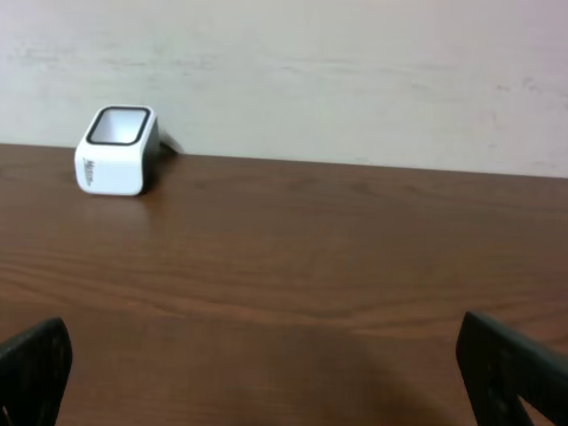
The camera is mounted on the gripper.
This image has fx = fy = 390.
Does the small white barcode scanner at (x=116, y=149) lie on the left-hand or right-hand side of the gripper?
Left!

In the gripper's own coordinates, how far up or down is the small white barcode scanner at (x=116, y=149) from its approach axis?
It's 0.057m down in the gripper's frame.

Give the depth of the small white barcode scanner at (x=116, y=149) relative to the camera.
That's 0.475m.

